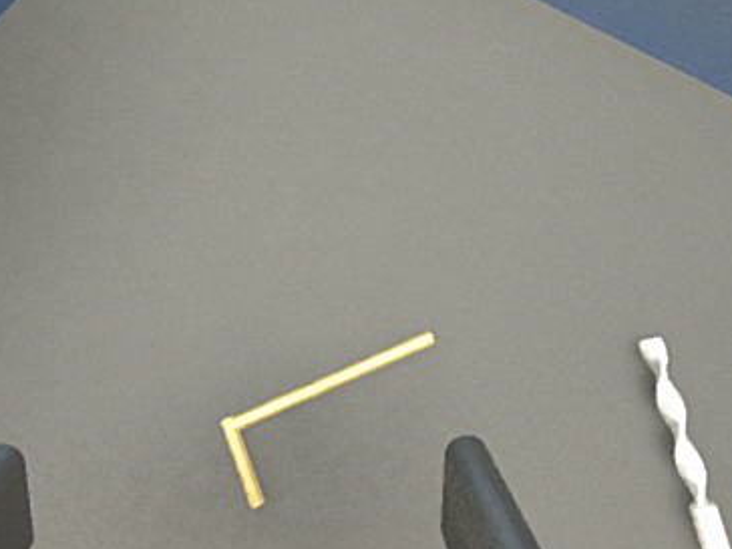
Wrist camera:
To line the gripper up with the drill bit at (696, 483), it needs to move 14 cm to the right.
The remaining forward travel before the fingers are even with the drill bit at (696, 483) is 7 cm.
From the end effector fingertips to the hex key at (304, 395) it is 10 cm.
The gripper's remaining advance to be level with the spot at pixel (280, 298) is 11 cm.
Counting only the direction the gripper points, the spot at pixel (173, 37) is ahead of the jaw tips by 17 cm.
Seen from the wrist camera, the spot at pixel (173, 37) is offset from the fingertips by 4 cm to the left.
